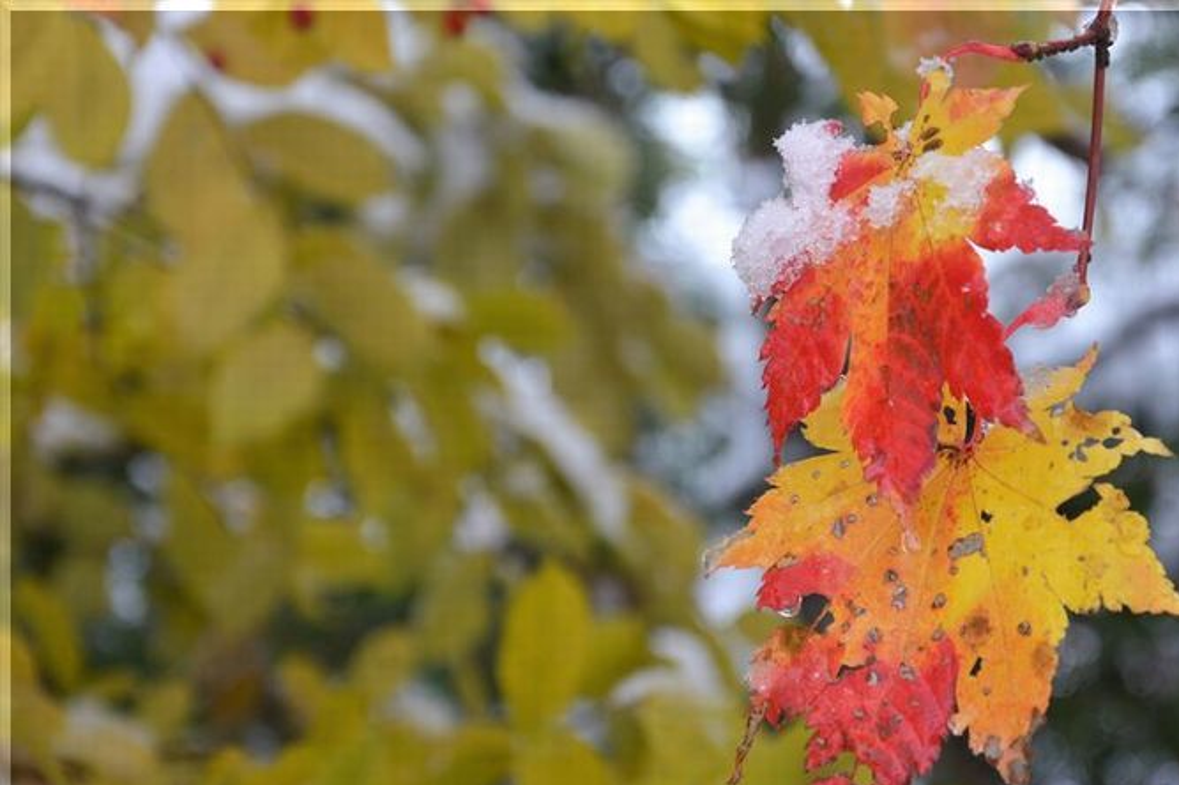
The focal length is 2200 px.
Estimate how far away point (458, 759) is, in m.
0.50
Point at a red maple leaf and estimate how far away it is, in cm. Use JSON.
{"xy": [893, 274], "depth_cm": 29.7}
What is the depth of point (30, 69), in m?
0.46
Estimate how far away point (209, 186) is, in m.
0.53
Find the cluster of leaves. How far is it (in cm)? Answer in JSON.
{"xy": [918, 460], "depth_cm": 28.2}
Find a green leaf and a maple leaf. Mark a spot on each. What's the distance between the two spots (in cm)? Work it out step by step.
Green leaf: at (211, 230), depth ≈ 52.4 cm
Maple leaf: at (943, 591), depth ≈ 29.7 cm
Offset in the image plane ≈ 16.1 cm
Depth offset = 52.4 - 29.7 = 22.7 cm
Straight-line distance = √(offset in the image plane² + depth offset²) = √(16.1² + 22.7²) = 27.8 cm
